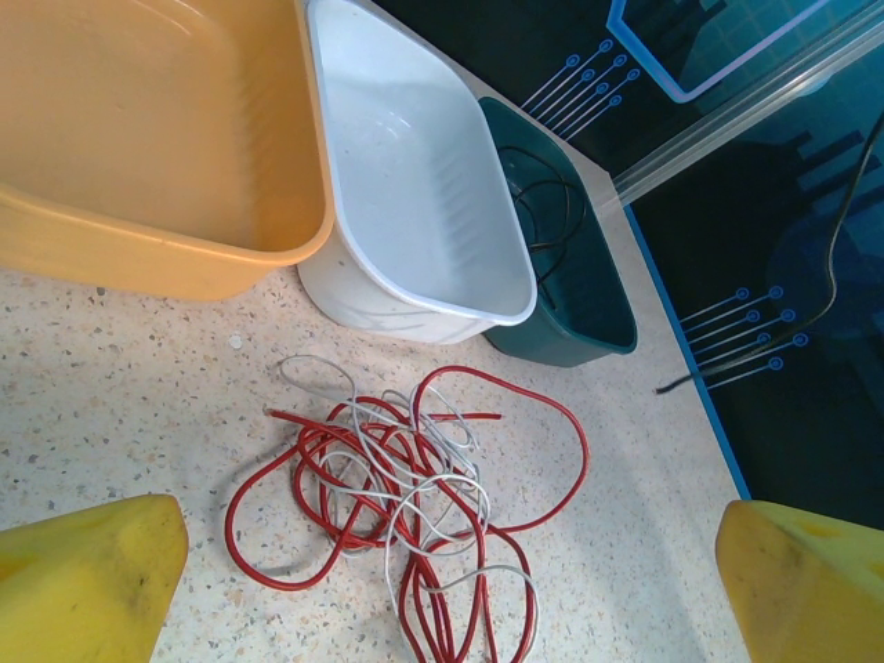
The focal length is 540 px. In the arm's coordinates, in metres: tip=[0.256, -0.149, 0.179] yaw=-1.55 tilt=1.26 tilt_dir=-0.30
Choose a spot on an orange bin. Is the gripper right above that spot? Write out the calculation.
Orange bin: pixel (163, 169)
Where the gripper would land: (123, 634)
Offset right in the image ≈ -0.058 m (measured in the arm's xy plane; from this camera angle, the point appears right of the landing spot)
Offset up in the image ≈ 0.210 m
Image right, in the arm's axes = (cos(yaw), sin(yaw)) = (cos(-1.55), sin(-1.55)) = (0.021, -1.000)
Image up, in the arm's axes = (-sin(yaw), cos(yaw)) = (1.000, 0.021)
Move = offset right × image right + offset up × image up = -0.058 × (0.021, -1.000) + 0.210 × (1.000, 0.021) = (0.209, 0.062) m
Target = tip + move = (0.256, -0.149) + (0.209, 0.062) = (0.465, -0.087) m
Distance to move = √(0.209² + 0.062²) = 0.218 m
Lined up (within 0.02 m)? 0.218 ≥ 0.02, so no
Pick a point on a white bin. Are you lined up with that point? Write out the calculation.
White bin: pixel (421, 261)
Where the gripper would land: (123, 634)
Offset right in the image ≈ 0.119 m
Offset up in the image ≈ 0.261 m
Image right, in the arm's axes = (cos(yaw), sin(yaw)) = (cos(-1.55), sin(-1.55)) = (0.021, -1.000)
Image up, in the arm's axes = (-sin(yaw), cos(yaw)) = (1.000, 0.021)
Move = offset right × image right + offset up × image up = 0.119 × (0.021, -1.000) + 0.261 × (1.000, 0.021) = (0.263, -0.114) m
Target = tip + move = (0.256, -0.149) + (0.263, -0.114) = (0.519, -0.263) m
Distance to move = √(0.263² + (-0.114)²) = 0.287 m
Lined up (within 0.02 m)? 0.287 ≥ 0.02, so no
